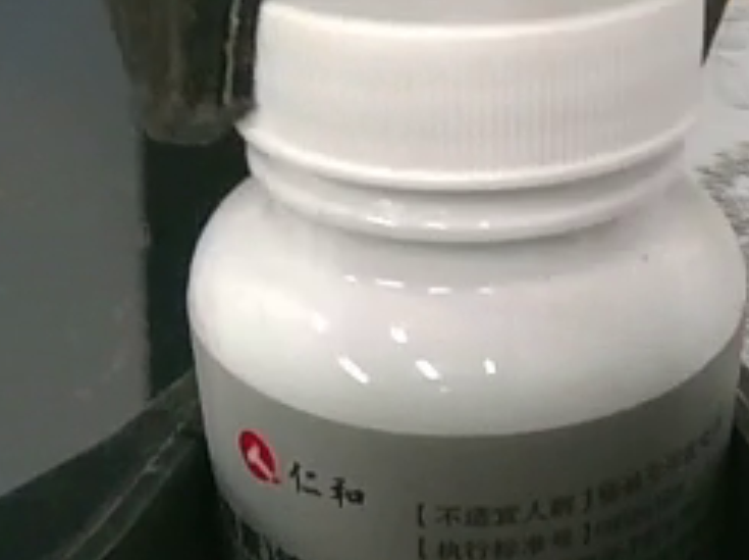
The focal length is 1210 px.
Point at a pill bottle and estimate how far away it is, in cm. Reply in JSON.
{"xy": [472, 280], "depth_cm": 9.3}
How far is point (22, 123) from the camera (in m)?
0.484
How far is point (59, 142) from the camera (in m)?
0.472
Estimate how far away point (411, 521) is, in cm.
9.6
